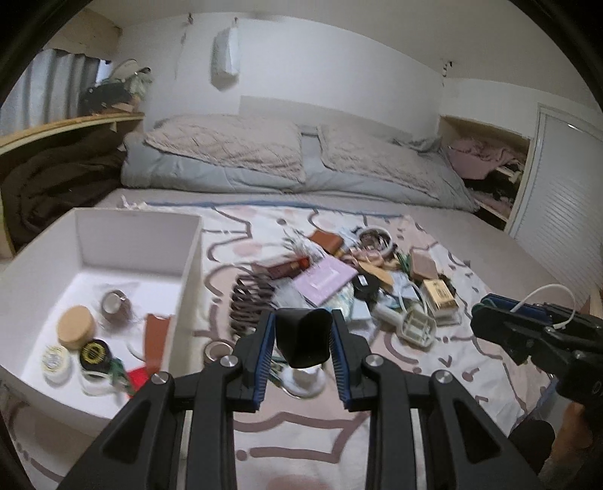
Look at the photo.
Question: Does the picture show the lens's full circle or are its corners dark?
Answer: The upper corners are dark, cut off by the curved edge of a wide-angle lens.

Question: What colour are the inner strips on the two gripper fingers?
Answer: Blue

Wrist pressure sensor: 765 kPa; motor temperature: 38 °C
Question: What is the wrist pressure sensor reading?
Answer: The wrist pressure sensor reads 765 kPa.

Question: Quick one: the grey duvet at pixel (251, 179) nearer the lens than the tape roll at pixel (216, 350)?
Answer: no

Question: ok so the yellow carton at pixel (439, 295) and the patterned cloth at pixel (302, 434), which one is further away from the camera in this shot
Answer: The yellow carton, by depth.

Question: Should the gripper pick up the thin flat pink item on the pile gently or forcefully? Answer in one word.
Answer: Gently

